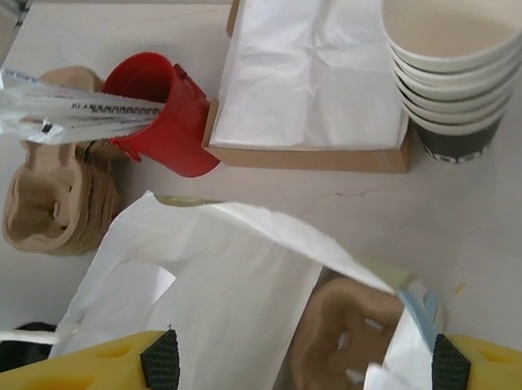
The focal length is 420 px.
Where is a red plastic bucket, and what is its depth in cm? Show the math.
Position in the image: (147, 76)
Opposite edges: (148, 53), (167, 167)
Span in the image = sqrt((167 - 148)^2 + (167 - 53)^2) = 116 px
True span ≈ 12.0 cm
Depth = focal length * true span / span in the image = 420 * 12.0 / 116 = 43.4 cm
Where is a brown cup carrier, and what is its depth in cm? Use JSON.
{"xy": [39, 219], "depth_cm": 47.5}
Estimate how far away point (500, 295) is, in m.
0.350
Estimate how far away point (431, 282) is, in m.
0.372
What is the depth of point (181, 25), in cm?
58.3
